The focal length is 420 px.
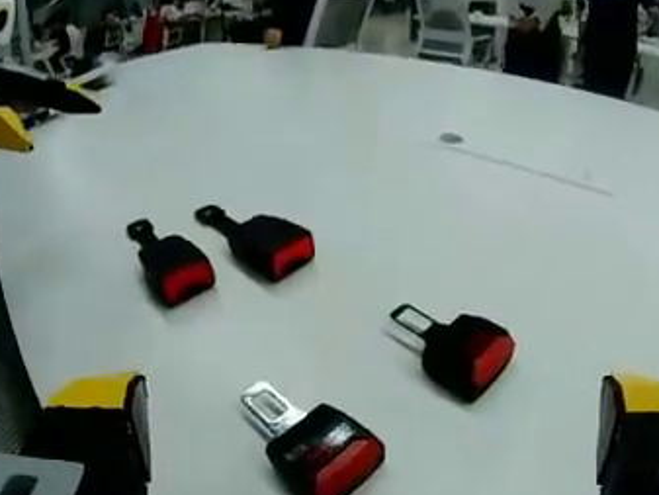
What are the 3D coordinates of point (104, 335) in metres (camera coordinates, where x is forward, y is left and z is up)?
(0.305, 0.188, -0.077)

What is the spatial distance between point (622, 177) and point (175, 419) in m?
0.655

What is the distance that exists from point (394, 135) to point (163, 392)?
0.542 m

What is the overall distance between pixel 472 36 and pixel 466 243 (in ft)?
9.050

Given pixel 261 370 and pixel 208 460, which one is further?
pixel 261 370

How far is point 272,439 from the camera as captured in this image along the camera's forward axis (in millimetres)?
213

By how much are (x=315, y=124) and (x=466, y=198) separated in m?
0.355

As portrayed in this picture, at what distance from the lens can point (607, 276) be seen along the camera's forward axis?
1.102 ft

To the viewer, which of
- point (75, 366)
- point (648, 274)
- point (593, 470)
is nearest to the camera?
point (593, 470)

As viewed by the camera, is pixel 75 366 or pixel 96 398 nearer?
pixel 96 398

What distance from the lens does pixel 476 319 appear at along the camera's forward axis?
0.899 feet

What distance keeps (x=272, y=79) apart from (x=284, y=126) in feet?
1.409

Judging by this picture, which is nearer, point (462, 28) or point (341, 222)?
point (341, 222)

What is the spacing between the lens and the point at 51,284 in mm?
357

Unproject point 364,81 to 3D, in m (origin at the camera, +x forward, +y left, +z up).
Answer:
(1.020, -0.089, 0.434)

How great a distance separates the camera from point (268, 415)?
0.249 metres

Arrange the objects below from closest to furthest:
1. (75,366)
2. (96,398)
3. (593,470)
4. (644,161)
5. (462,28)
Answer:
1. (96,398)
2. (593,470)
3. (75,366)
4. (644,161)
5. (462,28)

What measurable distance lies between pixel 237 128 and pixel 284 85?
339 mm

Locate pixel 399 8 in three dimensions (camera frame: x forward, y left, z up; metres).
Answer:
(4.603, -0.871, 3.034)

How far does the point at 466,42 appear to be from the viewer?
8.152 feet

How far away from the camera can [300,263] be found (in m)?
0.370

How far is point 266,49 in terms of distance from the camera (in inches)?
63.22

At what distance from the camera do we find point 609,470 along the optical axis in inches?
2.72
